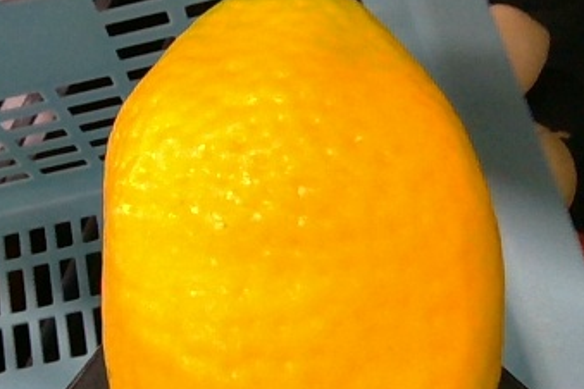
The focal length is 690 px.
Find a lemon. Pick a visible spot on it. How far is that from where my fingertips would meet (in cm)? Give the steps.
Where the fingertips would meet: at (279, 350), depth ≈ 10.0 cm
Lemon: at (304, 290), depth ≈ 6.7 cm
Ahead = object depth − fingertip depth = 6.7 − 10.0 = -3.3 cm
Right of the fingertips ≈ 0.0 cm
Down from the fingertips ≈ -1.3 cm
Total distance = √(ahead² + right² + down²) = √((-3.3)² + 0.0² + (-1.3)²) = 3.5 cm
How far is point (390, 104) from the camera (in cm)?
7.3
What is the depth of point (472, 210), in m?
0.072
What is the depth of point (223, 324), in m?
0.067
